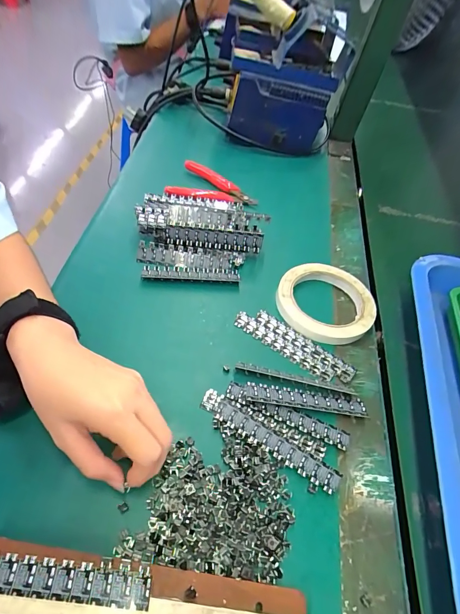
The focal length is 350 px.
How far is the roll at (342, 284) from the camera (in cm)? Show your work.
Edge pixels: (275, 304), (375, 304)
Physical size across the view ≈ 10.8 cm
Size in the image = 375 − 275 = 100 px
Depth = focal length × physical size ÷ size in the image = 350 × 10.8 ÷ 100 = 37.8 cm
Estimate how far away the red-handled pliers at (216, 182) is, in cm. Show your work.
Edge pixels: (164, 190), (257, 202)
Physical size across the view ≈ 12.8 cm
Size in the image = √((257 − 164)² + (202 − 190)²) = 94 px
Depth = focal length × physical size ÷ size in the image = 350 × 12.8 ÷ 94 = 47.7 cm
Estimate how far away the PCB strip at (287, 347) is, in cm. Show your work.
Edge pixels: (239, 312), (350, 382)
Physical size across the view ≈ 13.1 cm
Size in the image = √((350 − 239)² + (382 − 312)²) = 131 px
Depth = focal length × physical size ÷ size in the image = 350 × 13.1 ÷ 131 = 35.0 cm
